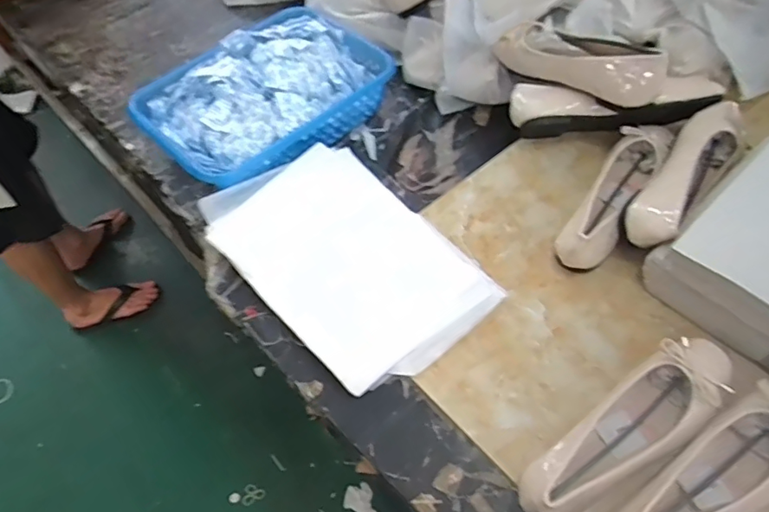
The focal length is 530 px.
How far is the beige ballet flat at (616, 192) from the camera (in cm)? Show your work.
Edges: (657, 126), (570, 269)
Real size ≈ 20.4 cm
Size in pixels = √((657 − 570)² + (269 − 126)²) = 167 px
Distance from the camera = focal length × real size / size in pixels = 530 × 20.4 / 167 = 64.7 cm
